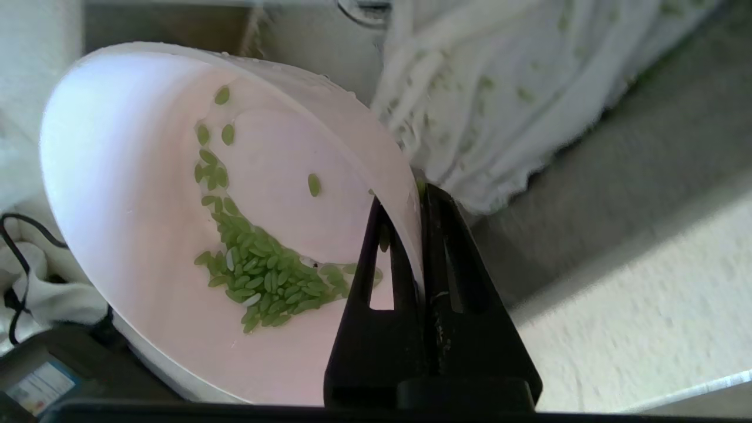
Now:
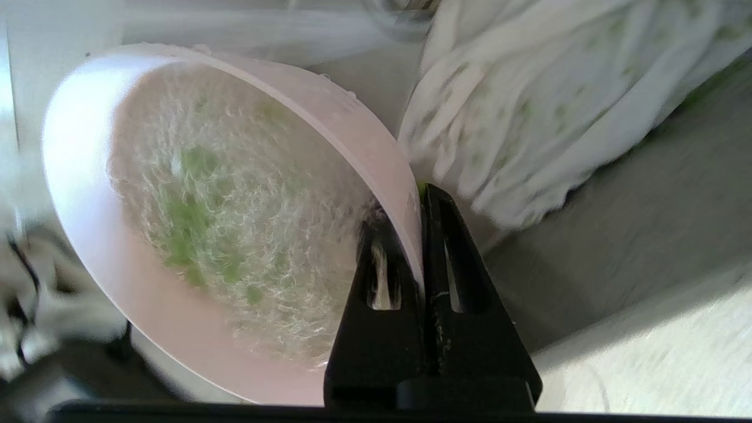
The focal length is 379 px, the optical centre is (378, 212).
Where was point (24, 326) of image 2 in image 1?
[18, 313]
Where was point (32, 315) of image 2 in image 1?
[23, 302]
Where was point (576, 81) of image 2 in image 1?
[530, 63]
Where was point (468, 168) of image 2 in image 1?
[435, 154]
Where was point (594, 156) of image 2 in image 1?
[553, 138]
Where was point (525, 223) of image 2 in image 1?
[493, 208]
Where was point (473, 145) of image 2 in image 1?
[438, 130]
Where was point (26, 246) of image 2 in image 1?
[17, 236]
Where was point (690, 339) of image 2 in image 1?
[615, 305]
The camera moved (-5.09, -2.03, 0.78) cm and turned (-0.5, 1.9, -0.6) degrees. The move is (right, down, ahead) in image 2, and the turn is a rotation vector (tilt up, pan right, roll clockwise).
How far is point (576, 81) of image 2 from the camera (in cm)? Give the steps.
In image 1: (530, 63)
Lens distortion: small
Corrected for the turn = (530, 63) rotated by (0.5, -1.9, 0.6) degrees = (518, 63)
Parallax in x = 518 - 576 = -58 px
Pixels from centre = 518 - 378 = 140 px
Depth = (focal length * move right - pixels from centre * move ahead) / parallax = (379 * (-5.09) - 140 * 0.78) / (-58) = (-1929.11 - 109.2) / (-58) = -2038.31 / (-58) = 35.1 cm
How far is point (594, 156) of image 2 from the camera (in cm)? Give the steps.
In image 1: (553, 138)
Lens distortion: small
Corrected for the turn = (553, 138) rotated by (0.5, -1.9, 0.6) degrees = (539, 137)
Parallax in x = 539 - 594 = -55 px
Pixels from centre = 539 - 378 = 161 px
Depth = (focal length * move right - pixels from centre * move ahead) / parallax = (379 * (-5.09) - 161 * 0.78) / (-55) = (-1929.11 - 125.58) / (-55) = -2054.69 / (-55) = 37.4 cm
